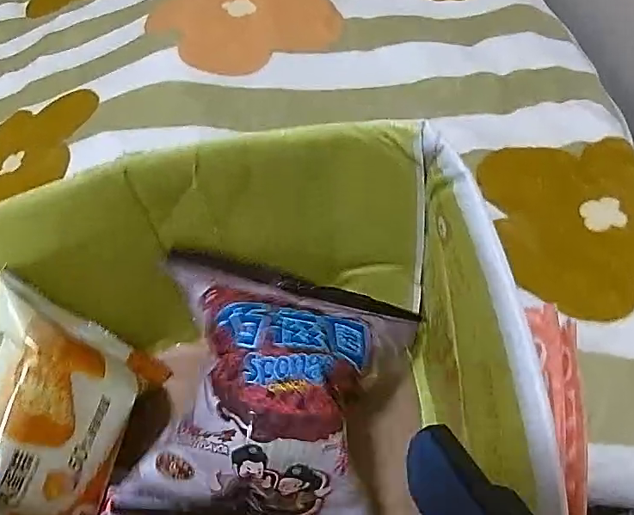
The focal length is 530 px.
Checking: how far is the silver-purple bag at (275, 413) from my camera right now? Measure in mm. 191
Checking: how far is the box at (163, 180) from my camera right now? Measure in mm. 211
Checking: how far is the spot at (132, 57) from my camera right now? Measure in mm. 674
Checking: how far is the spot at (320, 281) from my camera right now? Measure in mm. 256
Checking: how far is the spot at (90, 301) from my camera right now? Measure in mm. 241
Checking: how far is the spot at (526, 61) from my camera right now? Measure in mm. 638
